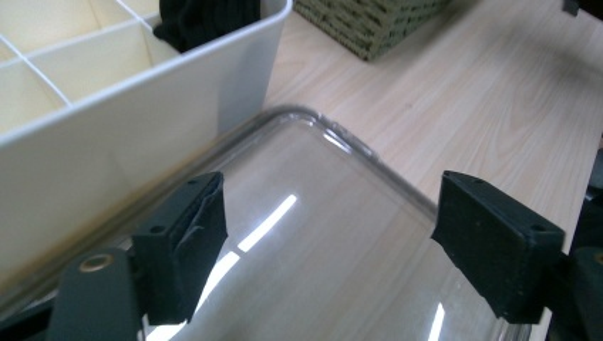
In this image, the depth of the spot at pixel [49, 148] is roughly 10.3 cm.
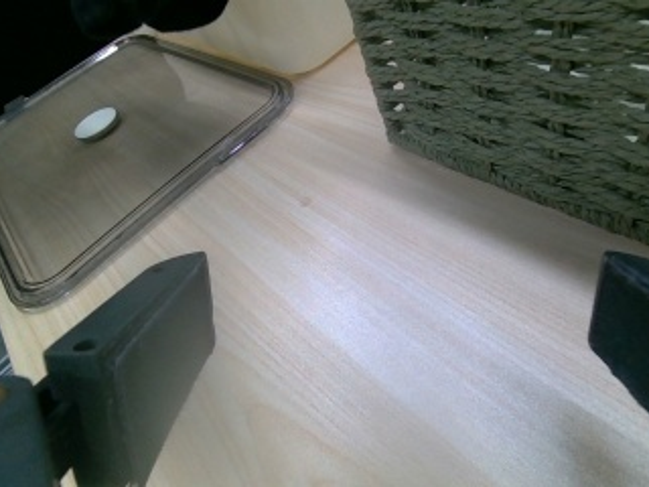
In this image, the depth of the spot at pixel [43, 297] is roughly 24.1 cm.
